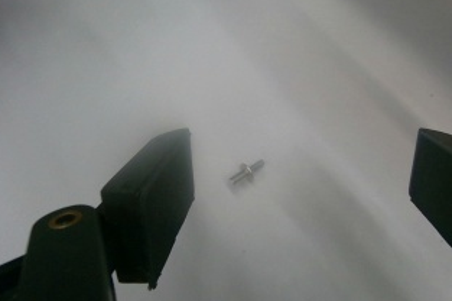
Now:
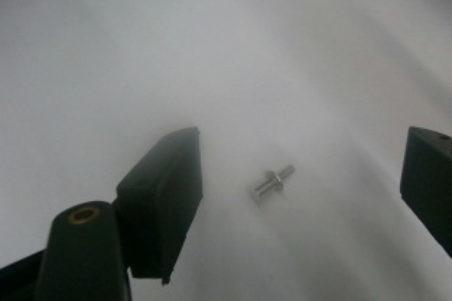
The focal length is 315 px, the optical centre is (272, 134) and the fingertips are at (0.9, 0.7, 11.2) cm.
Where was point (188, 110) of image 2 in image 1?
[177, 115]
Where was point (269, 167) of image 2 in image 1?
[243, 161]
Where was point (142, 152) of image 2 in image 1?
[130, 155]
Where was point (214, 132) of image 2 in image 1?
[198, 132]
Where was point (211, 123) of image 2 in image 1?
[196, 125]
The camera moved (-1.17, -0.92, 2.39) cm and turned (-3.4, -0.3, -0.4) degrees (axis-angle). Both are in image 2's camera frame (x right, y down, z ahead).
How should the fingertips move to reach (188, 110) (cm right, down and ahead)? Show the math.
Match in image 1: (177, 115)
Lens distortion: small
Corrected for the turn = (177, 115) rotated by (3.4, 0.3, 0.4) degrees = (178, 96)
Disparity in y = 96 − 110 = -14 px
Pixels from centre = 96 − 134 = -38 px
Depth = (focal length × move down − pixels from centre × move ahead) ÷ disparity = (315 × (-0.92) − (-38) × 2.39) ÷ (-14) = (-289.8 − (-90.82)) ÷ (-14) = -198.98 ÷ (-14) = 14.2 cm
Right of the camera = (x − centre x) × depth ÷ focal length = (188 − 272) × 14.2 ÷ 315 = -3.8 cm
Down from the camera = (y − centre y) × depth ÷ focal length = (110 − 134) × 14.2 ÷ 315 = -1.1 cm
From the fingertips = (right, down, depth) − fingertips = (-3.8, -1.1, 14.2) − (0.9, 0.7, 11.2) = (-4.7, -1.8, 3.0) cm
Between the fingers? no
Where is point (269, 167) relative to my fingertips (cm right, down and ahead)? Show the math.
Match in image 1: (243, 161)
Lens distortion: small
Corrected for the turn = (243, 161) rotated by (3.4, 0.3, 0.4) degrees = (245, 142)
Disparity in y = 142 − 167 = -25 px
Pixels from centre = 142 − 134 = 8 px
Depth = (focal length × move down − pixels from centre × move ahead) ÷ disparity = (315 × (-0.92) − 8 × 2.39) ÷ (-25) = (-289.8 − 19.12) ÷ (-25) = -308.92 ÷ (-25) = 12.4 cm
Right of the camera = (x − centre x) × depth ÷ focal length = (269 − 272) × 12.4 ÷ 315 = -0.1 cm
Down from the camera = (y − centre y) × depth ÷ focal length = (167 − 134) × 12.4 ÷ 315 = 1.3 cm
From the fingertips = (right, down, depth) − fingertips = (-0.1, 1.3, 12.4) − (0.9, 0.7, 11.2) = (-1.0, 0.6, 1.2) cm
Between the fingers? maybe
